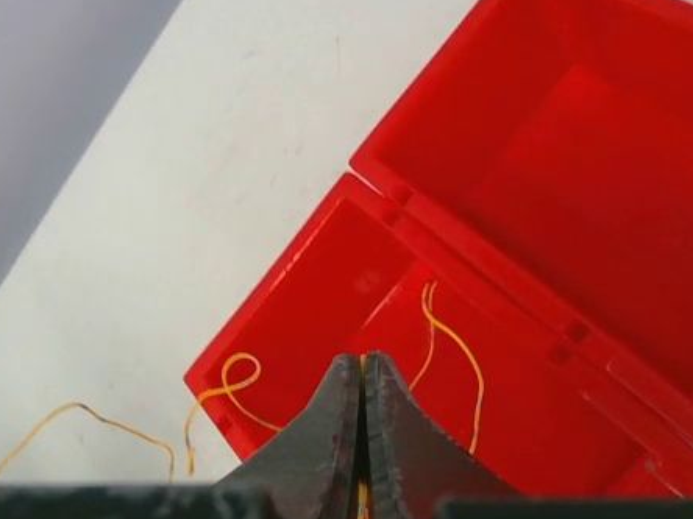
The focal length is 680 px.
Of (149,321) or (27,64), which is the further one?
(27,64)

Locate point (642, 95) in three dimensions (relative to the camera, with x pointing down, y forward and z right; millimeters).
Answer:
(-75, 302, 135)

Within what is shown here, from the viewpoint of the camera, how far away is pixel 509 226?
32.7cm

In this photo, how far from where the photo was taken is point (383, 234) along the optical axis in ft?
1.02

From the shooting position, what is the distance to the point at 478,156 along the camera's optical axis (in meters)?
0.32

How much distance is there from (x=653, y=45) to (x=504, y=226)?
10.5 cm

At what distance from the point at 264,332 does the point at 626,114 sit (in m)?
0.20

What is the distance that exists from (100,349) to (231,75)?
0.688 ft

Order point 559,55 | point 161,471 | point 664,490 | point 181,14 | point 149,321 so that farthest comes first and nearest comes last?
point 181,14 → point 149,321 → point 161,471 → point 559,55 → point 664,490

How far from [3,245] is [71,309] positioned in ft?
0.48

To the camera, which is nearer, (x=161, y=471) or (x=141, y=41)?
(x=161, y=471)

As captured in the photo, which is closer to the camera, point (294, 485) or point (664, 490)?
point (294, 485)

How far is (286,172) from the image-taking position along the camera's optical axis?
0.42 metres

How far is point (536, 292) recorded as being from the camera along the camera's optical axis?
0.23 meters

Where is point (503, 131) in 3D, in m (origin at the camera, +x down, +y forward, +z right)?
(-0.062, 0.326, 0.076)

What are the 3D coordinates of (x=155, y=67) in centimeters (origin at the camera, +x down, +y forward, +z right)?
(-14.8, 52.6, -14.8)

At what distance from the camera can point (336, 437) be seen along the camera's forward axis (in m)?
0.09

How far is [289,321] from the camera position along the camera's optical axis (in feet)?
1.02

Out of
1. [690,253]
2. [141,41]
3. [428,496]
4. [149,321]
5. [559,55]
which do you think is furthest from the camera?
[141,41]

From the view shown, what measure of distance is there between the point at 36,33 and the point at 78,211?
0.14 metres

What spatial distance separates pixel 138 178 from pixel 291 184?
0.14 m

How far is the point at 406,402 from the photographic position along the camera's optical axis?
4.28 inches

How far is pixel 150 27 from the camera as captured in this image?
581mm
